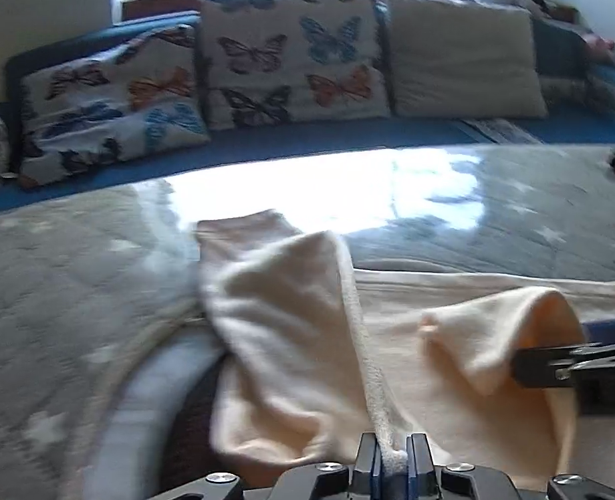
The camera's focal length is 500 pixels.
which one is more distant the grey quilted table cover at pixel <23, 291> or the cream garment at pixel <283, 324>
That's the grey quilted table cover.

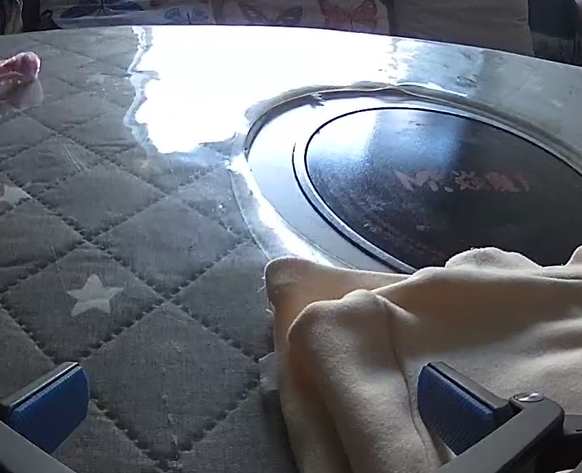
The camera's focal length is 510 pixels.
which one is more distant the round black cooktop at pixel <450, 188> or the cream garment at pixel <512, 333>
That's the round black cooktop.

